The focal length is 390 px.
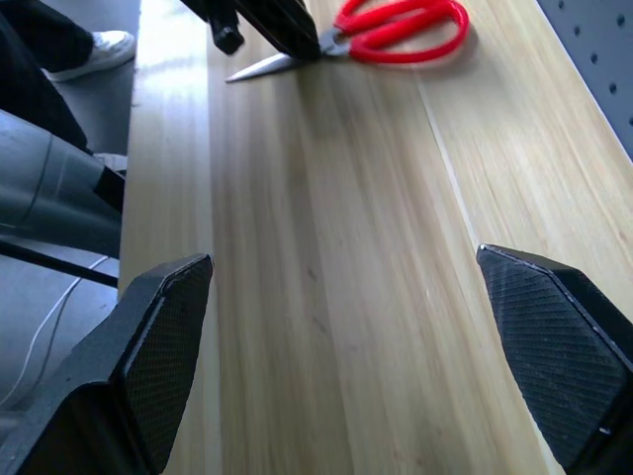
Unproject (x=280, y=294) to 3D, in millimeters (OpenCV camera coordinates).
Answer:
(-15, 30, 198)

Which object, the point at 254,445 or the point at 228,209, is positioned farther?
the point at 228,209

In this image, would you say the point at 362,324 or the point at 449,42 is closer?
the point at 362,324

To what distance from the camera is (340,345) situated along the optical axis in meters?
0.185

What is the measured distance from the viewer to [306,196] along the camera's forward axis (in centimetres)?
22.1

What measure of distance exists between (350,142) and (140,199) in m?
0.130

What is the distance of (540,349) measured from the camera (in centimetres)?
7.7

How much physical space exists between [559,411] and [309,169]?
0.588ft

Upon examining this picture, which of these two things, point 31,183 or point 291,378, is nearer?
point 291,378

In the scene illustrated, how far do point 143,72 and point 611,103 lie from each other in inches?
11.87

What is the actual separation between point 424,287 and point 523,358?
0.361 feet

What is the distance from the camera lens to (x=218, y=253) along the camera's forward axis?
0.212 meters

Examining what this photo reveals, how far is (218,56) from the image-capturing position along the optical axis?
0.910 ft

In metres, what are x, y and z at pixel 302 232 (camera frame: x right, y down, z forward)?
(-0.004, -0.002, 0.212)

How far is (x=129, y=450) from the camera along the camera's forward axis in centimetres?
6.3

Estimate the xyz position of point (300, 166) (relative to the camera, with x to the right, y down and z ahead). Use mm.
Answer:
(-6, -41, 231)

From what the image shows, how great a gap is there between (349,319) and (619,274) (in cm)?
13.2

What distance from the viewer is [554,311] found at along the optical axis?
2.85 inches

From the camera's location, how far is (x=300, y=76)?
0.260m

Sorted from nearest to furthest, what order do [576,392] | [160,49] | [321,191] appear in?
[576,392] < [321,191] < [160,49]

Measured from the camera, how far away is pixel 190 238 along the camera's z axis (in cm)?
21.8

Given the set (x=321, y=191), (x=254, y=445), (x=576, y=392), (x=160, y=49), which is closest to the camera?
(x=576, y=392)
